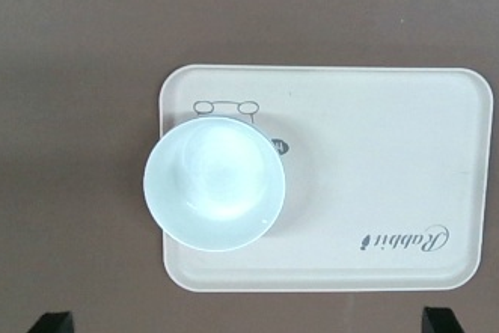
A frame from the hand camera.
Relative to my gripper, is the white bowl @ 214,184 on the left or the right?
[A] left [B] right
Answer: A
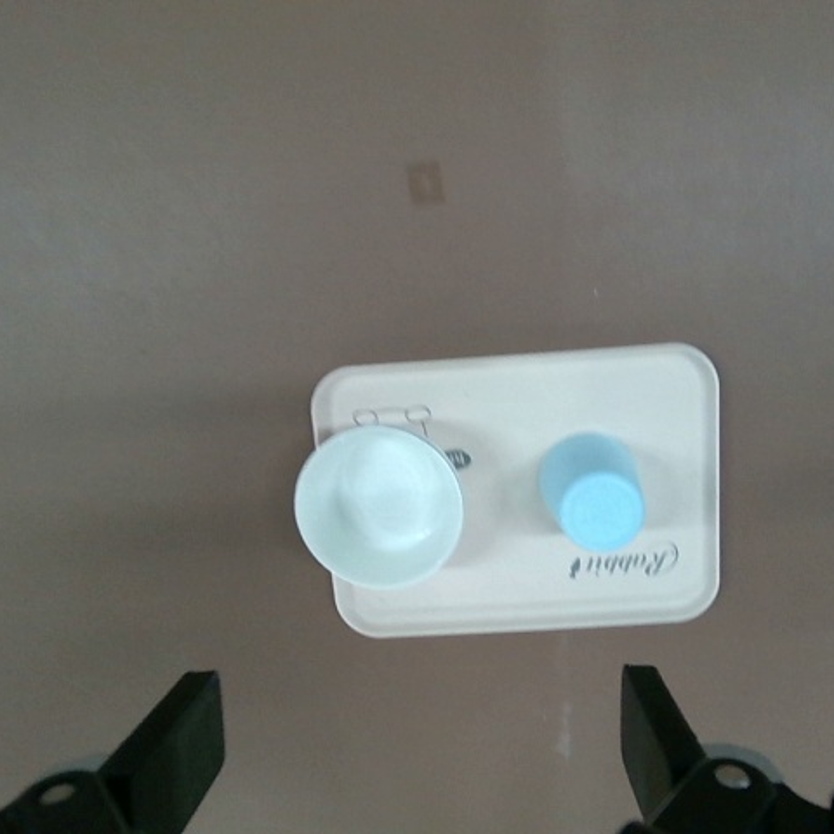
Relative to my gripper, is the light blue cup on the left or the right?
[A] right [B] left
Answer: A
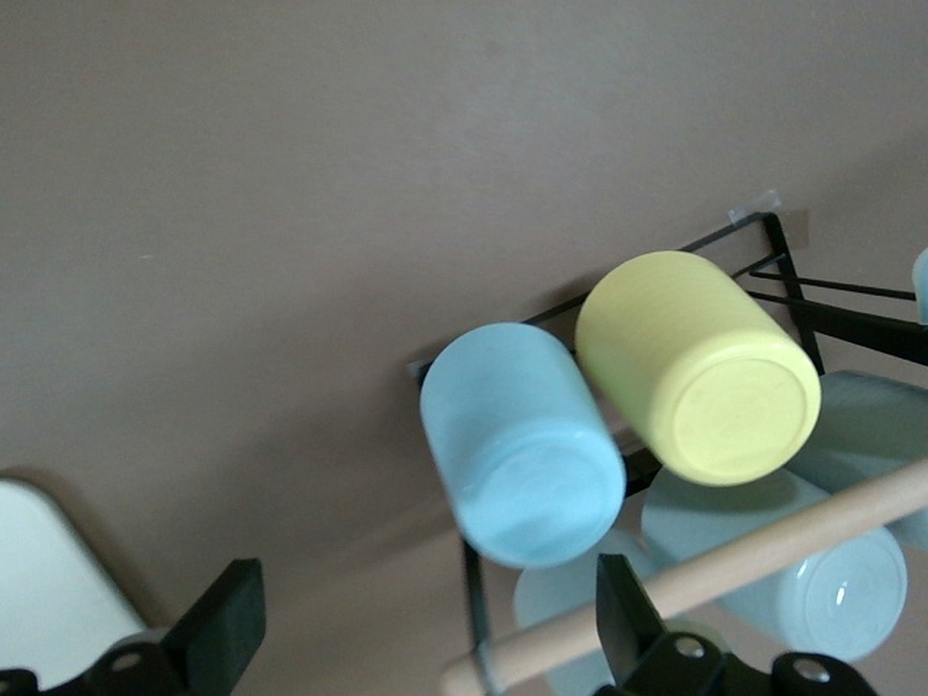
Relative to my gripper, is the light blue cup @ 529,464 on the left or the right?
[A] right [B] left
Answer: A
